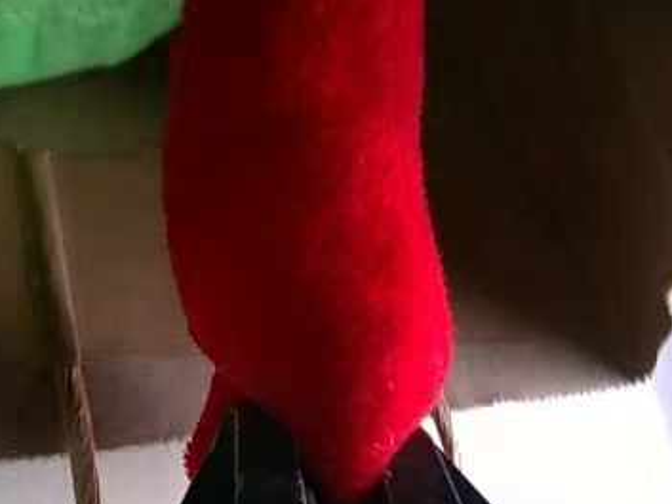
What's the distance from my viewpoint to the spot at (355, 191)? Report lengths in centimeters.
7.1 cm
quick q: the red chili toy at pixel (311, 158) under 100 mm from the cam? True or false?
true
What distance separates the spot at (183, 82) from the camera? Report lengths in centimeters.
7.7 cm
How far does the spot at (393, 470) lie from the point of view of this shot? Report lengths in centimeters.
7.1 cm
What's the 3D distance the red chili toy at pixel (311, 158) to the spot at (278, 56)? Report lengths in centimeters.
1.0 cm
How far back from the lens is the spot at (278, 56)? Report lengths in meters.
0.071 m
